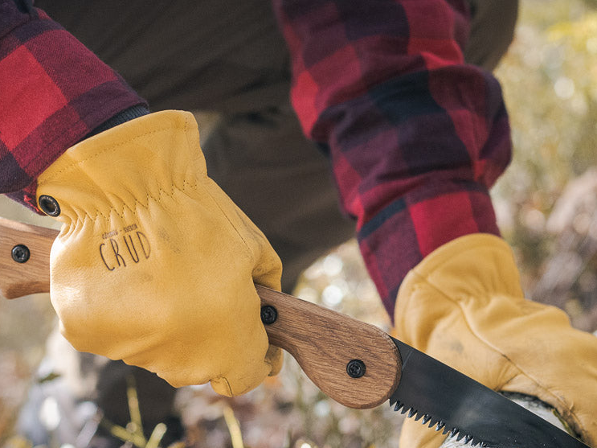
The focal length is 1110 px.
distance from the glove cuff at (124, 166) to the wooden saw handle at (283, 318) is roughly 12 cm
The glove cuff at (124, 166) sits 57 cm from the camera.
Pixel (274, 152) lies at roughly 87 cm from the camera.
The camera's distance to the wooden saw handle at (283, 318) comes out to 60 cm.
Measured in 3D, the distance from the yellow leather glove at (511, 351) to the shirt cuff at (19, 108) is 30 cm.
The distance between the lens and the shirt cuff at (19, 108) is 58 cm.
